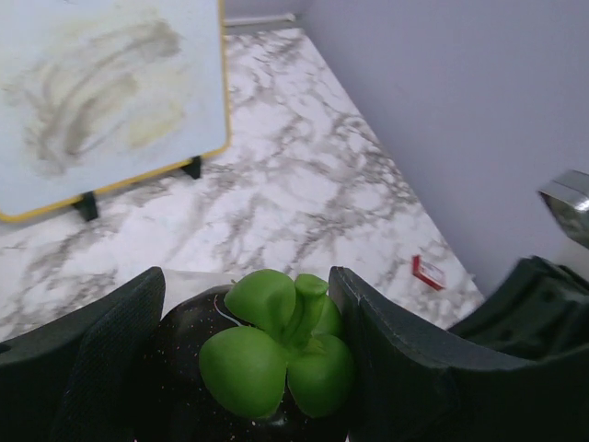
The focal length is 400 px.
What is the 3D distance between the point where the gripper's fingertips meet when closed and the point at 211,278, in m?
0.338

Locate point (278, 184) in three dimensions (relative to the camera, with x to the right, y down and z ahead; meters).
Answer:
(-0.026, -0.055, 0.613)

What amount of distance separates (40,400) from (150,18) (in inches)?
17.07

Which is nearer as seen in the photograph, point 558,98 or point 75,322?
point 75,322

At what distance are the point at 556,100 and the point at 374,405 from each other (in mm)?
728

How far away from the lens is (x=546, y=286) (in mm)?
236

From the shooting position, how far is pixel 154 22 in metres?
0.409

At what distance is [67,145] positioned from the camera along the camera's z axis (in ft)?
1.234

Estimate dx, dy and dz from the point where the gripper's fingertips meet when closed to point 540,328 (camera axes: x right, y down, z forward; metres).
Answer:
(0.154, 0.039, 0.081)

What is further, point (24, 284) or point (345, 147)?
point (345, 147)

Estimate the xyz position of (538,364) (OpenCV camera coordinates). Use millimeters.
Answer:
(26, 15, 44)

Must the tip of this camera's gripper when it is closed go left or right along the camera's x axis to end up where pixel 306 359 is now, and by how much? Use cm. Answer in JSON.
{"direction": "right", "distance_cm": 2.1}

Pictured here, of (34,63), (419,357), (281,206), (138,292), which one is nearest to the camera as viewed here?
(419,357)

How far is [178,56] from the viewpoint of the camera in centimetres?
44.3

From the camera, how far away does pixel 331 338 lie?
112mm

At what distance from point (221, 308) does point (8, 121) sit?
334mm

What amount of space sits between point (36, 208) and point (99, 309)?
0.342m

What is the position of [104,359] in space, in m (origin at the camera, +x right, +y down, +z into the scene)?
(-0.043, 0.031, 0.086)

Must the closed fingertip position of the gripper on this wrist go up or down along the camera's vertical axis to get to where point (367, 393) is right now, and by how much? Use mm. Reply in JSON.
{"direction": "down", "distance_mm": 22}

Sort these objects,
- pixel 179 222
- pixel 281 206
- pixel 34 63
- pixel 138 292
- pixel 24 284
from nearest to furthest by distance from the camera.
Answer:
pixel 138 292
pixel 34 63
pixel 24 284
pixel 179 222
pixel 281 206

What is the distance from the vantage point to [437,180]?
829 millimetres

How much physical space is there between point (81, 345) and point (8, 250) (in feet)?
1.226

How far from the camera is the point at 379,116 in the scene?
2.798ft

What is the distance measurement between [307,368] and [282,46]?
76.2 cm

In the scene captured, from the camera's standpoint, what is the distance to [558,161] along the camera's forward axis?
689 millimetres

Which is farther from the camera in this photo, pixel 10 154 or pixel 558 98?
pixel 558 98

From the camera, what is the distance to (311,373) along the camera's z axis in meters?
0.105
